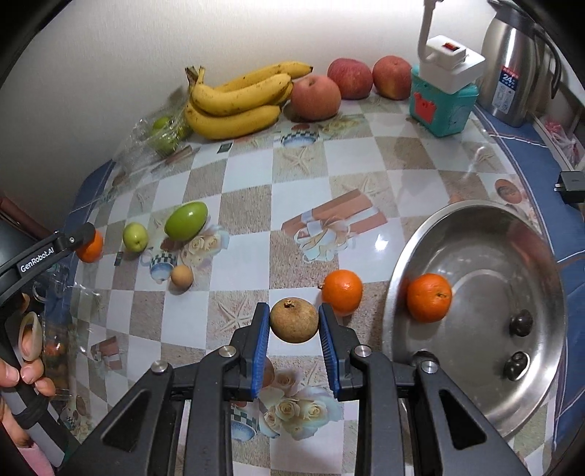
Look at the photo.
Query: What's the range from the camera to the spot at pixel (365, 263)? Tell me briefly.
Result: It's 20 centimeters away.
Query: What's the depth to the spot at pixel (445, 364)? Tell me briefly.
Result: Somewhere near 14 centimeters.
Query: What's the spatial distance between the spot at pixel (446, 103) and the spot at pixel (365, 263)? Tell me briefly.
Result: Best guess: 22 centimeters.
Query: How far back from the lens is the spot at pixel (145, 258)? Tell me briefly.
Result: About 26 centimeters from the camera.
